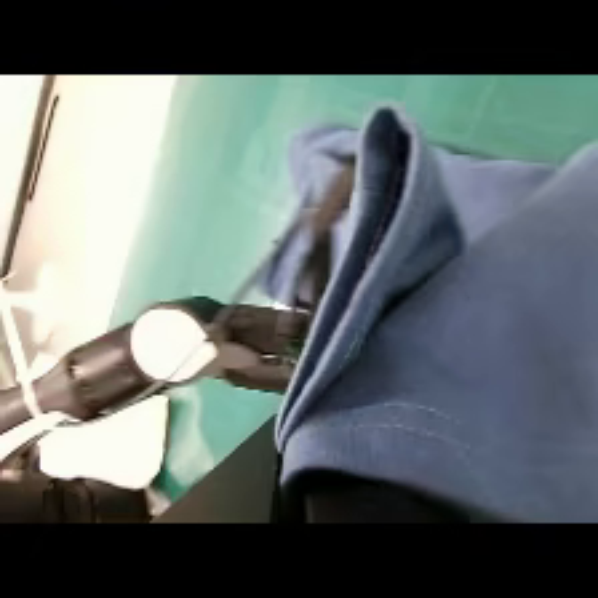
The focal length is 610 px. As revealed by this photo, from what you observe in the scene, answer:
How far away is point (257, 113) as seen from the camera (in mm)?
673

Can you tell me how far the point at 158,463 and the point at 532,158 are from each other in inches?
21.81

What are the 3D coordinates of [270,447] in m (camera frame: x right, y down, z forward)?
(0.003, 0.027, 0.142)

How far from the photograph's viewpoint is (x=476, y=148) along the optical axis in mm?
460

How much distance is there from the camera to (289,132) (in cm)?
63.2

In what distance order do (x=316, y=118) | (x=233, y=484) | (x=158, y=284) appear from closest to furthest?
(x=233, y=484) → (x=316, y=118) → (x=158, y=284)

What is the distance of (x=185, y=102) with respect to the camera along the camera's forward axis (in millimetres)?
792

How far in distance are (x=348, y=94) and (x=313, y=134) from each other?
51 millimetres

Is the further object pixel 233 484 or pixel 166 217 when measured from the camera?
pixel 166 217

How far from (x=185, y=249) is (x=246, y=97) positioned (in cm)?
19.9

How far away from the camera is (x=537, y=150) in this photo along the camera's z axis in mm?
424

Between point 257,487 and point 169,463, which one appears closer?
point 257,487

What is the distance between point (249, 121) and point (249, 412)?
32.4 centimetres

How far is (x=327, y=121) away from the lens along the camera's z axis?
589 millimetres

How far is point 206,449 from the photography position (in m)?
0.719

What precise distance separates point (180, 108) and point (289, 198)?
0.894 ft

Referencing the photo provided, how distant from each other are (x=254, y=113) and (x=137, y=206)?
0.900 ft

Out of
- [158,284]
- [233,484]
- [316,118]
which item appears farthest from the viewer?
[158,284]

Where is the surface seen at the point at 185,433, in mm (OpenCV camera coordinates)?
(-91, 125, 754)

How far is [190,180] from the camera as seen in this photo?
2.545 feet

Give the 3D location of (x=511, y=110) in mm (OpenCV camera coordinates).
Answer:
(182, -160, 444)

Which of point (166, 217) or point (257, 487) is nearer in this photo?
point (257, 487)

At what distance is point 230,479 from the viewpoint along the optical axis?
0.125 meters
